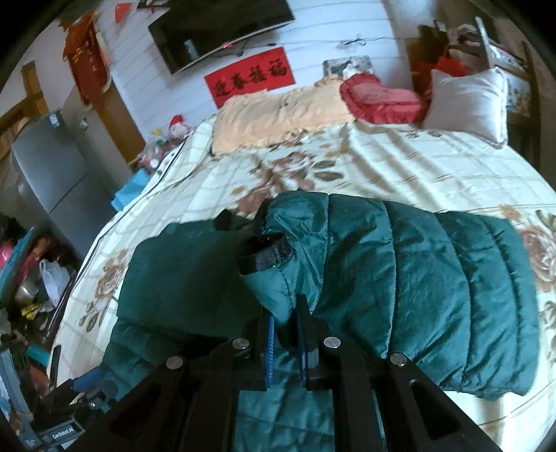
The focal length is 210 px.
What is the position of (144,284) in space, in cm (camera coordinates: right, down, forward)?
(-21.0, 5.9, 28.0)

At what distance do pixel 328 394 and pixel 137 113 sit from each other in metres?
1.748

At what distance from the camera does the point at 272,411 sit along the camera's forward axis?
143 millimetres

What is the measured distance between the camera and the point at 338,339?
0.077 m

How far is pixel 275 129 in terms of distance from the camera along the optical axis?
2.682ft

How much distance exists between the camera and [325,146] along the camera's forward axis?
0.519m

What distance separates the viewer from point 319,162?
463 mm

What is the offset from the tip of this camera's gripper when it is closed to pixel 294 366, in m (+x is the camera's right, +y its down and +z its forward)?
(0.012, 0.072, 0.043)

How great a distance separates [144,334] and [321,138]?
78.8 centimetres

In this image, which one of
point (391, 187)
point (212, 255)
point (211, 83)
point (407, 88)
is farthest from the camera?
point (211, 83)

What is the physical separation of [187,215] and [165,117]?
1.122 metres

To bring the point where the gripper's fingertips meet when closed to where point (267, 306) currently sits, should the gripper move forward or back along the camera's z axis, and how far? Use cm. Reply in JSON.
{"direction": "back", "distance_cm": 3.2}

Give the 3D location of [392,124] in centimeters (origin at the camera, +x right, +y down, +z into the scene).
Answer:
(42.7, -46.2, 63.3)

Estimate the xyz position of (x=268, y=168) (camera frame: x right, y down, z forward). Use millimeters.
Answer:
(-27, -181, 472)

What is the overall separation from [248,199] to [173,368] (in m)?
0.410

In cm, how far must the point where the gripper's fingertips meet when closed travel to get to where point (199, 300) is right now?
13.0

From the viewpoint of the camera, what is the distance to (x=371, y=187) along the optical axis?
1.090 ft

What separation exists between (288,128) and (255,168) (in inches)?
15.58

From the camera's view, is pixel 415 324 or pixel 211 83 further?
pixel 211 83

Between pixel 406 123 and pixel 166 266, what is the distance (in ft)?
2.920

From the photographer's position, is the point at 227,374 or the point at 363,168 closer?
the point at 227,374

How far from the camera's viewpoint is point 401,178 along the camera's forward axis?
326 mm

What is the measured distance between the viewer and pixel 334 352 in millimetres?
71

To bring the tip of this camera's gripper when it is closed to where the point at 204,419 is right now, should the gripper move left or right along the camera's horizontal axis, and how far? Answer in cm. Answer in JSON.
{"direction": "left", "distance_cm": 2.1}

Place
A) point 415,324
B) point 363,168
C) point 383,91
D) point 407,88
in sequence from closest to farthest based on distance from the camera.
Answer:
point 415,324 < point 363,168 < point 383,91 < point 407,88

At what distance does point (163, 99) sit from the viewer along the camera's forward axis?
99.0 centimetres

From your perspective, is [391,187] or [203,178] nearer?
[391,187]
